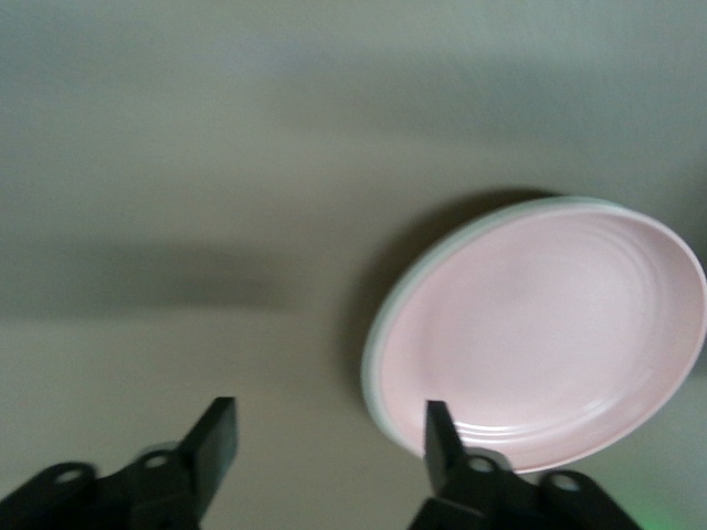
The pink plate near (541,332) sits 0.266 m from the camera.
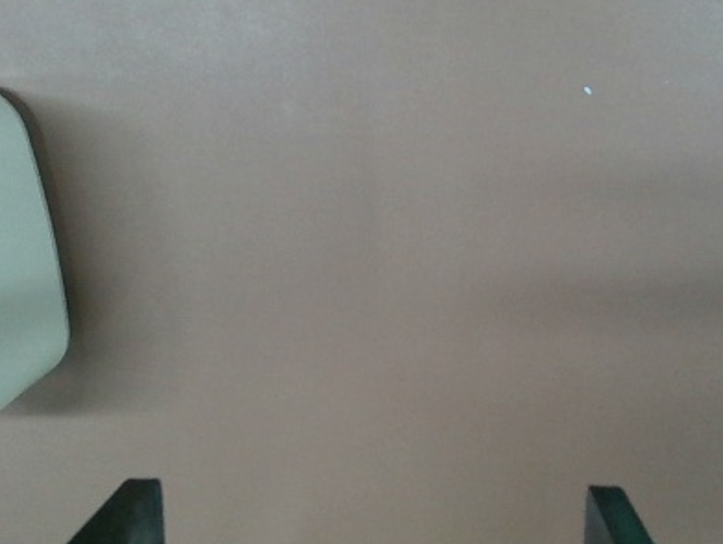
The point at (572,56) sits 0.555 m from the camera.
